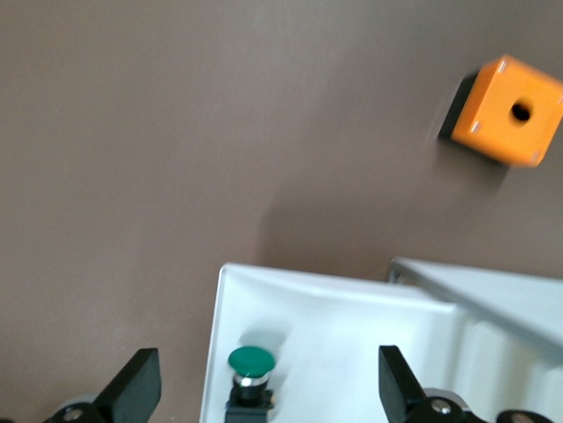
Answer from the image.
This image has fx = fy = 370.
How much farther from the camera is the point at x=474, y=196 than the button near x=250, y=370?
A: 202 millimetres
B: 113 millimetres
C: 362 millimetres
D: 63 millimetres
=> B
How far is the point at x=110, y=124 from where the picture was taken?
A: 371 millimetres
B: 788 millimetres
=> A
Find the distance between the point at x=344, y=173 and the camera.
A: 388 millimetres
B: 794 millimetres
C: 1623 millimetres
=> A
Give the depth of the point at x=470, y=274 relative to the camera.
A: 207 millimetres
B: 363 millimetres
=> B
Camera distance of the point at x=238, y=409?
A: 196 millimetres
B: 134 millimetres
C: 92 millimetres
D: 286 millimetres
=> D
